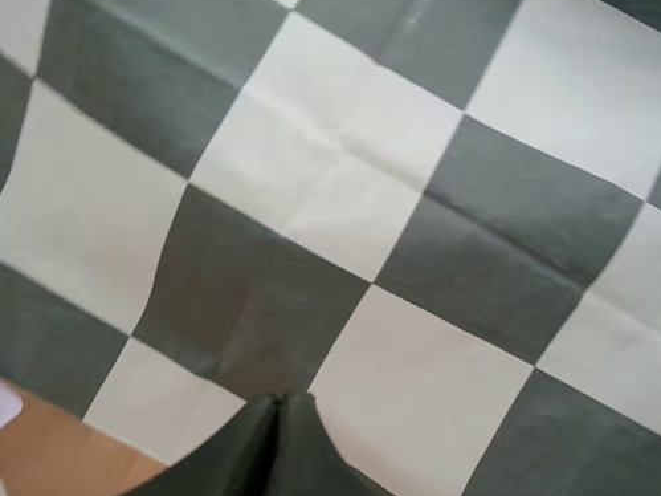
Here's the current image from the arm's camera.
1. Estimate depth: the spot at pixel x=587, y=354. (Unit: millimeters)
416
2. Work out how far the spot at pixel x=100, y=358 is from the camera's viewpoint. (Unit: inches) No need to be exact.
18
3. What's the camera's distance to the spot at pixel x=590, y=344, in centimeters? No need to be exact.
41
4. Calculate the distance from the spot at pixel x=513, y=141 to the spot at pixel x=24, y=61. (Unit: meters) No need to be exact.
0.39
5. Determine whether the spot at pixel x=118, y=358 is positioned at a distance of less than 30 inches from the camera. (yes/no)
Yes
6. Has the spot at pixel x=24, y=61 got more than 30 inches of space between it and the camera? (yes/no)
No
